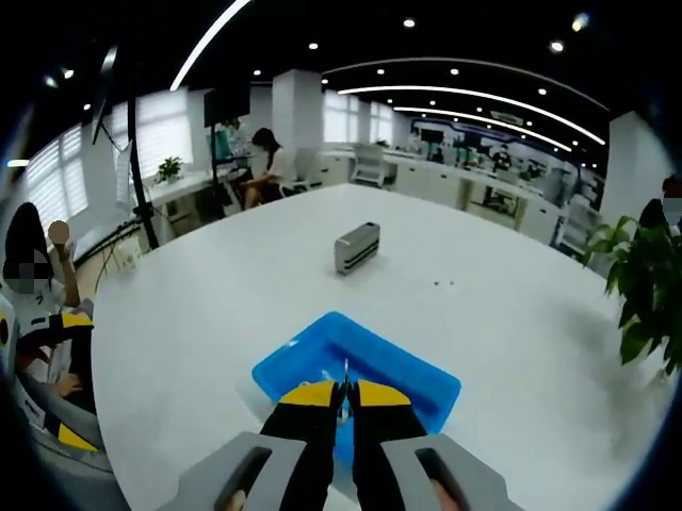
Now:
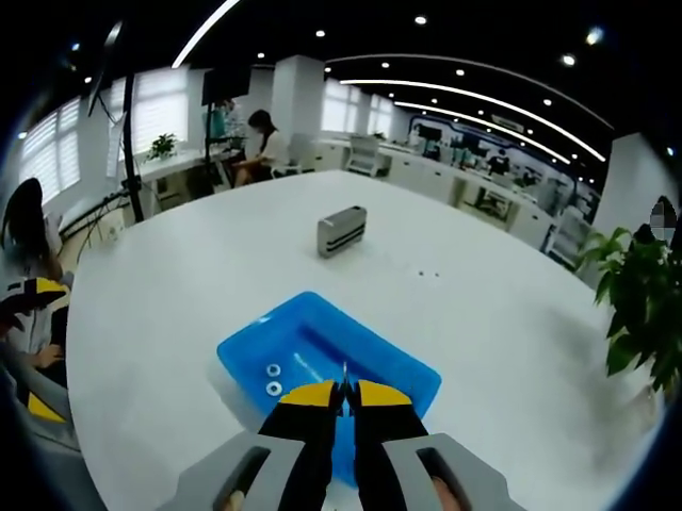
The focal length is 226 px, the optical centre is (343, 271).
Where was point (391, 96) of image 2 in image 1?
[390, 102]
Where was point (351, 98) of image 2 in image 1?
[350, 107]
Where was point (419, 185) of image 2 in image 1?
[426, 190]
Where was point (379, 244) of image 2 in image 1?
[394, 257]
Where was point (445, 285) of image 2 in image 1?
[461, 293]
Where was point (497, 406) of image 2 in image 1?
[515, 405]
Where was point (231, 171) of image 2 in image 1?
[240, 191]
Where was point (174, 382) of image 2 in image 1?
[208, 405]
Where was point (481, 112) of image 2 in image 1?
[479, 109]
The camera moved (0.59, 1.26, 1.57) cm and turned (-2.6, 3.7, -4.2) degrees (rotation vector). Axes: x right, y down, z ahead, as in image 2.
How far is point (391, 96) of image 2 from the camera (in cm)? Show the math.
Match in image 1: (390, 102)
Lens distortion: too large to triangulate
Estimated depth ~ 489.9 cm
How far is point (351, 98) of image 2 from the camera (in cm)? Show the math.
Match in image 1: (350, 107)
Lens distortion: too large to triangulate
Estimated depth ~ 454.0 cm
